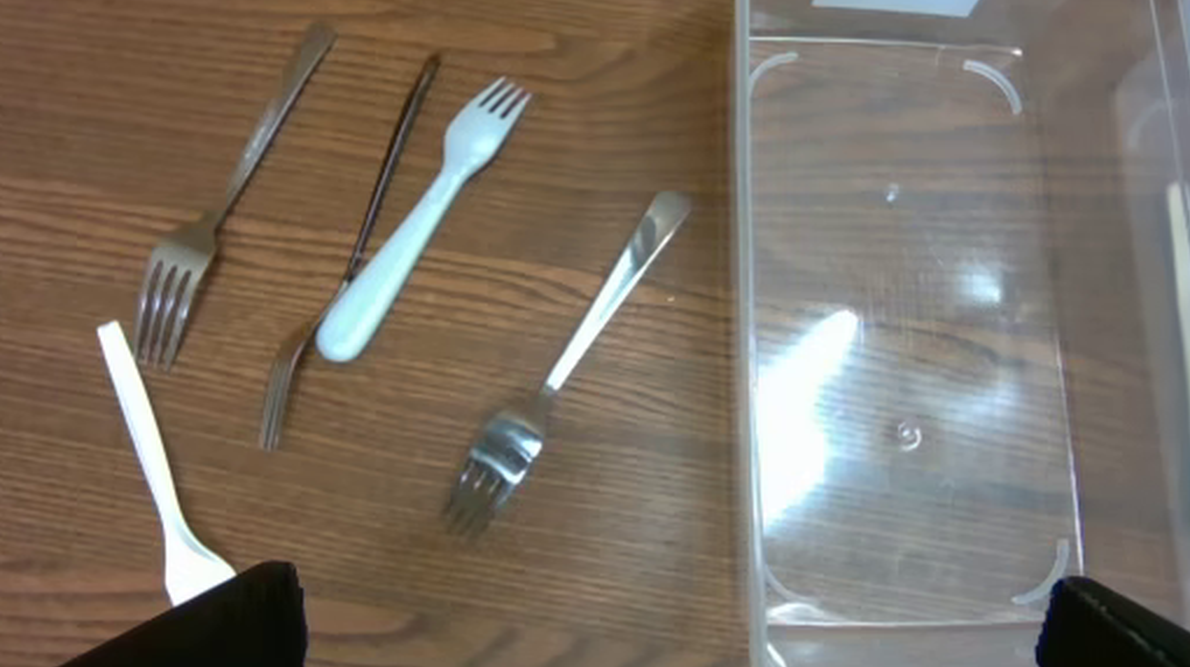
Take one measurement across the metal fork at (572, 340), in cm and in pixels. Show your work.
Physical size ~ 18.3 cm
Opposite edges: (455, 530), (664, 193)
Size in pixels = sqrt((664 - 455)**2 + (530 - 193)**2) = 397 px
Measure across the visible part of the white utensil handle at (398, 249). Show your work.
Physical size ~ 10.2 cm
Opposite edges: (327, 357), (450, 173)
Size in pixels = sqrt((450 - 327)**2 + (357 - 173)**2) = 221 px
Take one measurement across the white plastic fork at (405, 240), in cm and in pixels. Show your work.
Physical size ~ 15.8 cm
Opposite edges: (327, 357), (510, 84)
Size in pixels = sqrt((510 - 327)**2 + (357 - 84)**2) = 329 px
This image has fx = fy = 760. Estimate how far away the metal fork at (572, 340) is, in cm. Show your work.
Depth = focal length * physical size / size in pixels = 760 * 18.3 / 397 = 35.0 cm
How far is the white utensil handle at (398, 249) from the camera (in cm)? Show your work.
Depth = focal length * physical size / size in pixels = 760 * 10.2 / 221 = 35.1 cm
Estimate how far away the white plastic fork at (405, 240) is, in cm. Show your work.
Depth = focal length * physical size / size in pixels = 760 * 15.8 / 329 = 36.5 cm
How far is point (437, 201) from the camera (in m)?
0.36
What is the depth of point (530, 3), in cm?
38.9
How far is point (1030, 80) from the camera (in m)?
0.40
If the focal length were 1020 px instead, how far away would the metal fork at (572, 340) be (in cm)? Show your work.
Depth = focal length * physical size / size in pixels = 1020 * 18.3 / 397 = 47.0 cm
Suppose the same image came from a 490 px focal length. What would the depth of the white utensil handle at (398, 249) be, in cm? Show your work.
Depth = focal length * physical size / size in pixels = 490 * 10.2 / 221 = 22.6 cm
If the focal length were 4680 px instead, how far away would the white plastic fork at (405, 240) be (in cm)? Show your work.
Depth = focal length * physical size / size in pixels = 4680 * 15.8 / 329 = 224.8 cm
